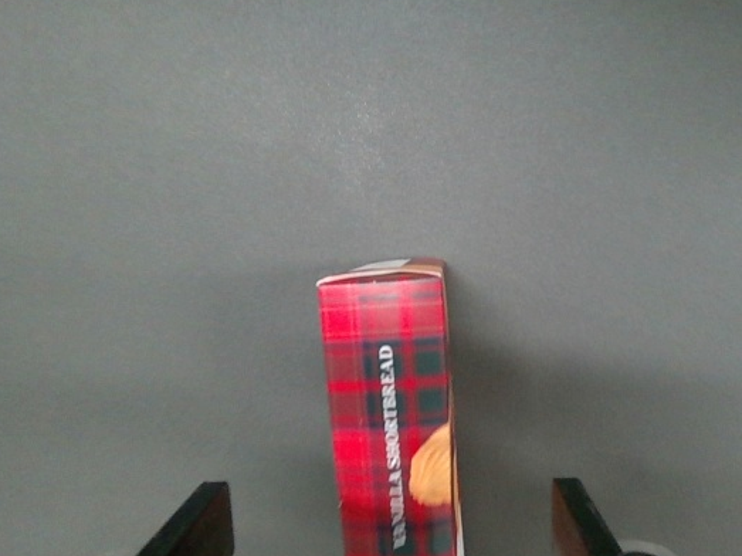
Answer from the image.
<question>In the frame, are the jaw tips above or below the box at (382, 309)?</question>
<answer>below</answer>
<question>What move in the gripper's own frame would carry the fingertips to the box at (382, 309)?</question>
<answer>0.1 in to the left; 1.9 in up; 1.0 in forward</answer>
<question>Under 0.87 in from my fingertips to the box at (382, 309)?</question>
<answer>no</answer>
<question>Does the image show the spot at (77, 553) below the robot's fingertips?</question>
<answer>yes</answer>
